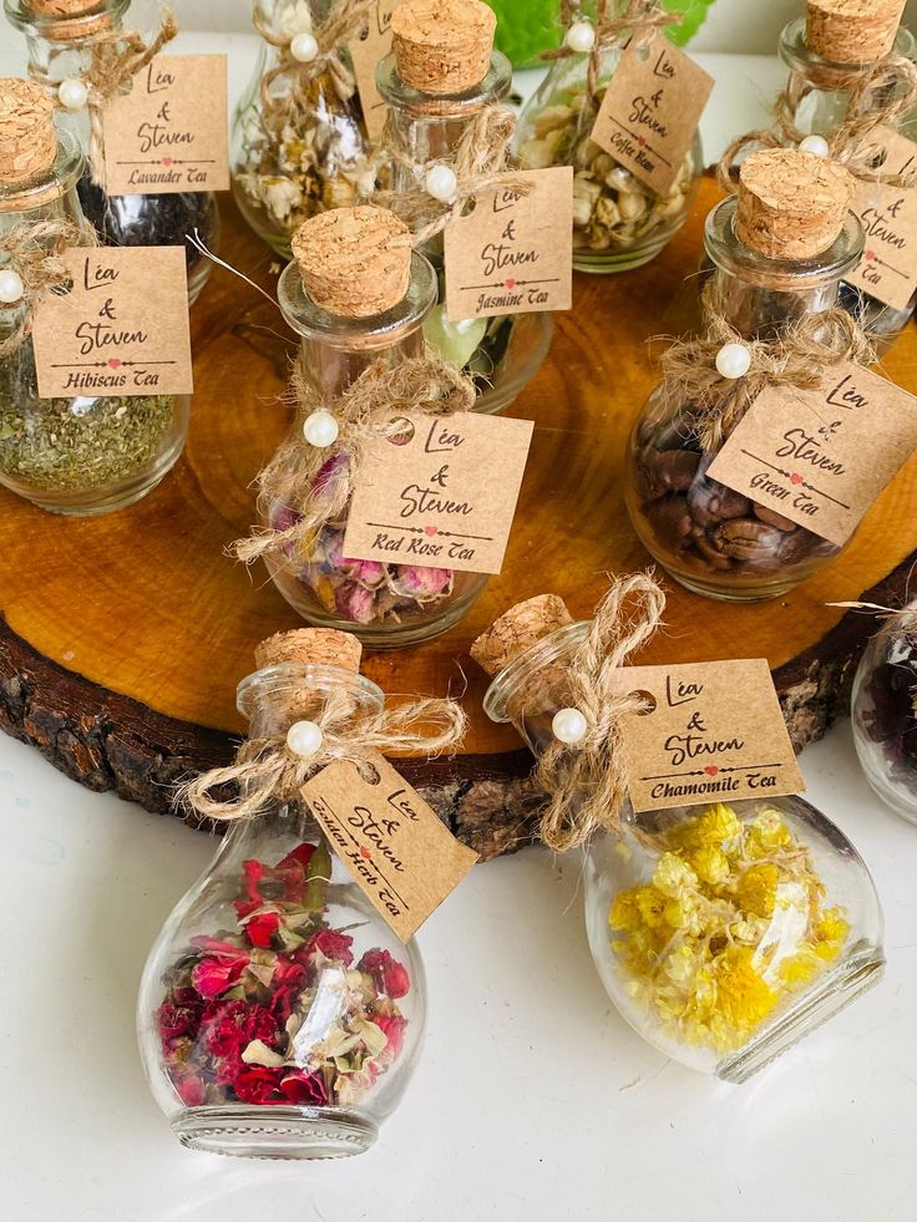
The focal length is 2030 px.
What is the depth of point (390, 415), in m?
0.44
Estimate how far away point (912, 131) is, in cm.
53.5
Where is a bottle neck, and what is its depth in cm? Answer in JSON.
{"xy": [773, 279], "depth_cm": 43.6}
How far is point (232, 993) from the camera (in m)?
0.40
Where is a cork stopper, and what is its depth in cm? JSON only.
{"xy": [791, 203], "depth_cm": 42.3}
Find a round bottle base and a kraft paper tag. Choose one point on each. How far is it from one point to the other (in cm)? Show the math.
Round bottle base: pixel (274, 1131), depth ≈ 40.0 cm
Kraft paper tag: pixel (388, 841), depth ≈ 41.6 cm
Difference in the image plane ≈ 5.9 cm
Depth difference = 41.6 - 40.0 = 1.6 cm
Distance = √(difference in the image plane² + depth difference²) = √(5.9² + 1.6²) = 6.1 cm
